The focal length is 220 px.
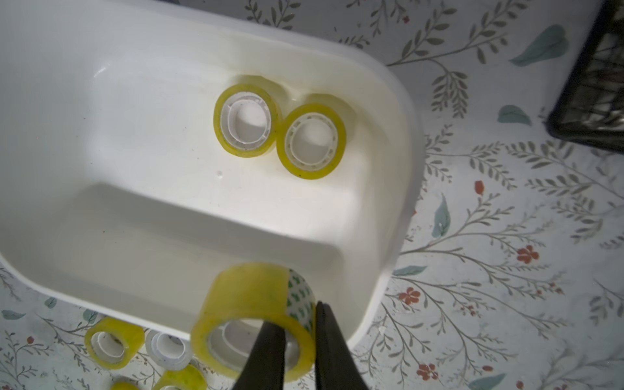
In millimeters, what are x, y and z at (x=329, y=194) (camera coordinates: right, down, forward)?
(20, 2, 170)

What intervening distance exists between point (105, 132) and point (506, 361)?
38.0 centimetres

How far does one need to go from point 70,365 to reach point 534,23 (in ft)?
1.670

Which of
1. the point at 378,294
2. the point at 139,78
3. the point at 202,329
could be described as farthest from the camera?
the point at 139,78

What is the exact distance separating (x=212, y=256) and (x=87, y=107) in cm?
15.0

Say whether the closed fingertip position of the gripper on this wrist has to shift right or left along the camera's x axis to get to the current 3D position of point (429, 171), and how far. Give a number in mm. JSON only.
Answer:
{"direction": "right", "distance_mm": 92}

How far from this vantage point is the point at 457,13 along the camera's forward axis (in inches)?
5.41

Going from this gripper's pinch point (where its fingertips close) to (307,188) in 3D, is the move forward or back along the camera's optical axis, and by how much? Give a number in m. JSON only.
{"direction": "forward", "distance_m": 0.074}

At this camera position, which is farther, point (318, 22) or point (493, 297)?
point (493, 297)

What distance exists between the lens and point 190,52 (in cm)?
15.7

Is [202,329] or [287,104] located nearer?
[202,329]

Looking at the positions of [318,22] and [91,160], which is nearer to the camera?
[318,22]

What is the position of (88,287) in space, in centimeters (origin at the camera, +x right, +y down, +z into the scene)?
(-15.0, 6.2, 15.2)

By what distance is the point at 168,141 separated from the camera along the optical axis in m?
0.172

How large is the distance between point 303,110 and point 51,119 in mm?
189

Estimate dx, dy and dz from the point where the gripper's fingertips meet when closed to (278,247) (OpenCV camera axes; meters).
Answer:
(-0.021, -0.007, 0.089)

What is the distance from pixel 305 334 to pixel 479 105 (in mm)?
171

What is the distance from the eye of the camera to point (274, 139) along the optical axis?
0.503ft

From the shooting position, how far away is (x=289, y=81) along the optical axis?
0.147m

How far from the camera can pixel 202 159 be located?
172mm

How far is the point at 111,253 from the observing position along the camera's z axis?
183 millimetres

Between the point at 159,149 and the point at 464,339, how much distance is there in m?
0.296

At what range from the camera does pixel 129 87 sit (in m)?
0.165

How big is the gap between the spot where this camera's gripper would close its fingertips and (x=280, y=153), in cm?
9.4

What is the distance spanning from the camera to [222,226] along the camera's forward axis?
184mm

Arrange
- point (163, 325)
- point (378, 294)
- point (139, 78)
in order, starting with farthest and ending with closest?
point (139, 78), point (163, 325), point (378, 294)

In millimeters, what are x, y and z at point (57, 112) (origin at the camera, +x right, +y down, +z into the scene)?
(-188, -56, 167)
